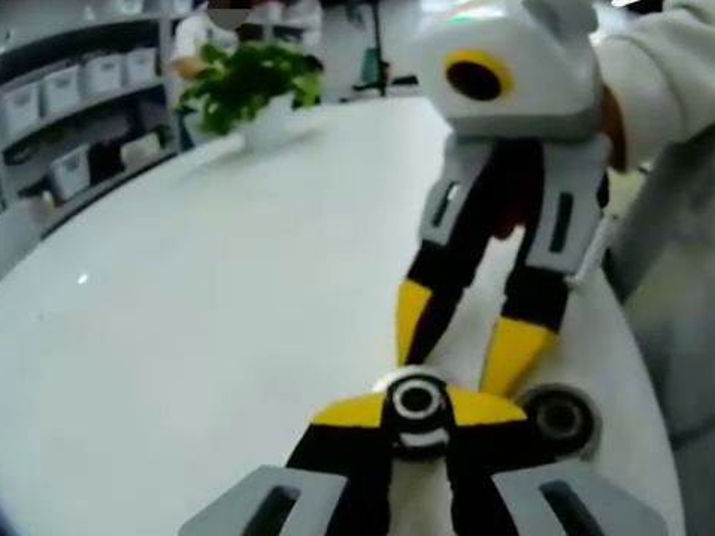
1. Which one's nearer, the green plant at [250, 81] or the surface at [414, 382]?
The surface at [414, 382] is in front.
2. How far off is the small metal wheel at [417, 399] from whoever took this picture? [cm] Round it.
The camera is 13cm from the small metal wheel at [417, 399].
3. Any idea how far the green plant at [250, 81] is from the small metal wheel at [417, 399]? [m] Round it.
About 0.72m.
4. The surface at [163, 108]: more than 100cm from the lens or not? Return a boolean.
true
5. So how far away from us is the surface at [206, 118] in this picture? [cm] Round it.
Somewhere near 66cm.
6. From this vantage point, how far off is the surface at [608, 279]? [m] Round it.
I'd say 0.19m.
